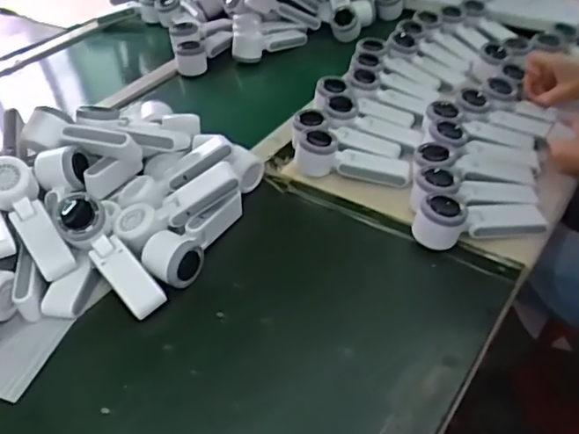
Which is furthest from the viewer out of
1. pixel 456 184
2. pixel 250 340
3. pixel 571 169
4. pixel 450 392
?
pixel 571 169

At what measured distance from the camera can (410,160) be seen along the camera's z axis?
32.12 inches

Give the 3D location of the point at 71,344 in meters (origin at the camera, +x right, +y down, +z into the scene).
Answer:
(-0.239, 0.140, 0.633)

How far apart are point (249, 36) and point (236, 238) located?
51.3 centimetres

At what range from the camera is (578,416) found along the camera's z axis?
117.7 centimetres

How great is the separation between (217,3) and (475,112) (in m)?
0.684

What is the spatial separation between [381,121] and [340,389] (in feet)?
1.534

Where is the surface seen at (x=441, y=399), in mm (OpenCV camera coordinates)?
(149, 179, 566)

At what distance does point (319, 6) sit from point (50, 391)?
36.55 inches

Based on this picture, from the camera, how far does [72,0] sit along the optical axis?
152.8cm

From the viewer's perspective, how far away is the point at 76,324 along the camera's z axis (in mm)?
654

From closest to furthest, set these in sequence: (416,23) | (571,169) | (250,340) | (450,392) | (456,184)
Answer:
(450,392) < (250,340) < (456,184) < (571,169) < (416,23)

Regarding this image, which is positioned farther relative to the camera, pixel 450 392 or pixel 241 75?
pixel 241 75

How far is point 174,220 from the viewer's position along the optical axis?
0.729 meters

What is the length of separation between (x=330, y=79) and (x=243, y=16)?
36.8 cm

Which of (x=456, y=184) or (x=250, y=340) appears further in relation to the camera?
(x=456, y=184)

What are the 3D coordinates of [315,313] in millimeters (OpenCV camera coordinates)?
(30, 112, 671)

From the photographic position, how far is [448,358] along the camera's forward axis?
1.977ft

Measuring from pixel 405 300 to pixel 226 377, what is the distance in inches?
8.69

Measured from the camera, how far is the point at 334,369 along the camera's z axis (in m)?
0.604

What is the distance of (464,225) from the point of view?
2.306 ft

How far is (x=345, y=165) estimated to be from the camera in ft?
2.729
